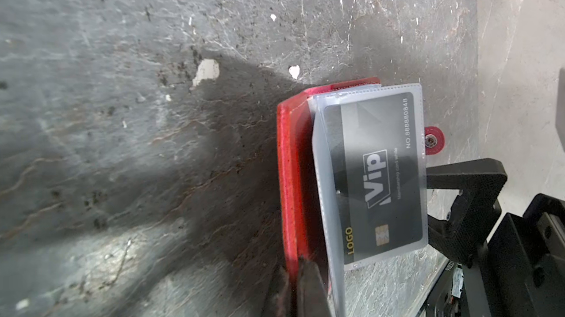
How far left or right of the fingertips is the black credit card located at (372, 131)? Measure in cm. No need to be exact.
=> right 4 centimeters
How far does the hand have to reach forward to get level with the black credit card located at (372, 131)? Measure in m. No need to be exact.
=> about 0.07 meters
